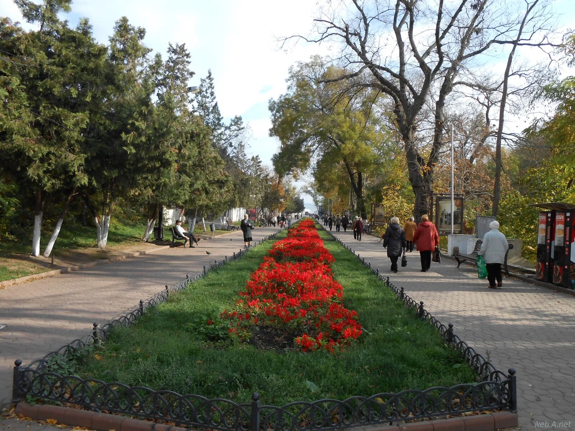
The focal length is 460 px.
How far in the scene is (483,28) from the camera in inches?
666

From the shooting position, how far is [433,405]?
401 centimetres

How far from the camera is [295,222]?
74688 millimetres

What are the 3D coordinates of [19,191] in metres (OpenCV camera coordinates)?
(-8.70, -0.78, 14.95)

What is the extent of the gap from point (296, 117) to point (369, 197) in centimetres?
1255

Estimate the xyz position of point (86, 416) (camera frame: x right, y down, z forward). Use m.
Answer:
(-1.72, 1.72, 3.94)

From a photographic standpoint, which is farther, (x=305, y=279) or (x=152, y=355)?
(x=305, y=279)

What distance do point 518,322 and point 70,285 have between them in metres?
9.75

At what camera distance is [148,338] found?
19.7 ft

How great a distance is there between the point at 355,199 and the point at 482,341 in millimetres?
47757

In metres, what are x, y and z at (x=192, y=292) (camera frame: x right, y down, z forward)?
(-1.98, 1.59, 9.56)

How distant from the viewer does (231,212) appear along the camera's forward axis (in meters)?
64.1

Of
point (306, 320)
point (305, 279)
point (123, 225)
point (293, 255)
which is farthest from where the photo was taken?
point (123, 225)

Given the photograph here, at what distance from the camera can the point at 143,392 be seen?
4.27 metres

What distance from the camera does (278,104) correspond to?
41.7 metres

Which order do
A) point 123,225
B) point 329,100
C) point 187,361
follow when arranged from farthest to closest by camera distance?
point 123,225
point 329,100
point 187,361

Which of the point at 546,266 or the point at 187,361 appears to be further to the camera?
the point at 546,266

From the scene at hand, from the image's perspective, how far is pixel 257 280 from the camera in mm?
9414

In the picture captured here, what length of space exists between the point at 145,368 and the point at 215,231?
37006mm

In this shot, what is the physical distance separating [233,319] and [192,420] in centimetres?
322

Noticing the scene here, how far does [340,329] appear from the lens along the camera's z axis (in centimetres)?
620

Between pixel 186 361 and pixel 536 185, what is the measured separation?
60.5 feet
